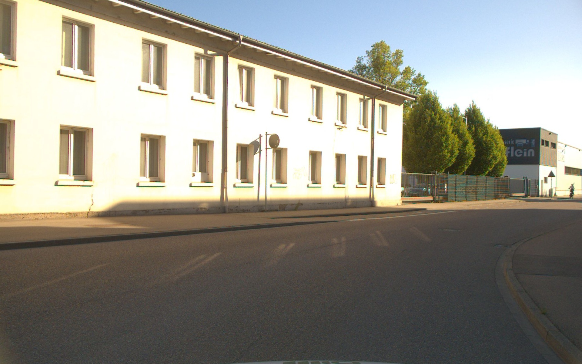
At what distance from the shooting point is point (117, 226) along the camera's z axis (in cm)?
1289

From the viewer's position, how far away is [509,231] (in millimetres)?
16388

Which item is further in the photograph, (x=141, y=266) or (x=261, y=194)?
(x=261, y=194)

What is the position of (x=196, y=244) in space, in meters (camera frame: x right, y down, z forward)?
(-2.23, 1.42, 11.02)

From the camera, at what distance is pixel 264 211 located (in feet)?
68.1

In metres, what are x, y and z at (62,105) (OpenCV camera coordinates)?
(-6.71, -2.03, 14.08)

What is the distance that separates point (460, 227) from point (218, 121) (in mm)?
9650

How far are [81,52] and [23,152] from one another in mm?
3557

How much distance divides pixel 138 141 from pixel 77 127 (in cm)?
202

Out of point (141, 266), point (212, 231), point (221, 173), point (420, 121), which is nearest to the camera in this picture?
point (141, 266)

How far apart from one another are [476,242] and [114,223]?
1007 cm

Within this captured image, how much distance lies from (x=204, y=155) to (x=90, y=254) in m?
9.90

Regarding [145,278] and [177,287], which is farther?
[145,278]

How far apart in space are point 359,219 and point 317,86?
7526 mm

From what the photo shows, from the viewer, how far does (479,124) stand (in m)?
44.5

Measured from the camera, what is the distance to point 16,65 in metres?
13.0

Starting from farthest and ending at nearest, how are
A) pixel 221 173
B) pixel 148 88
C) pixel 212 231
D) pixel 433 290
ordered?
1. pixel 221 173
2. pixel 148 88
3. pixel 212 231
4. pixel 433 290

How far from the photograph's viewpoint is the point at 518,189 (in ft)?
204

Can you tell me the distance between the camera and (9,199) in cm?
1298

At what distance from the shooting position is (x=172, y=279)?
7306 mm

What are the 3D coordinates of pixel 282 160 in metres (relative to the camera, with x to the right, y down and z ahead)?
(-0.59, -0.79, 22.25)

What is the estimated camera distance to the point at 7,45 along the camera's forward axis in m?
12.8

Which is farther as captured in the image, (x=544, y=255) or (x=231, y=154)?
(x=231, y=154)
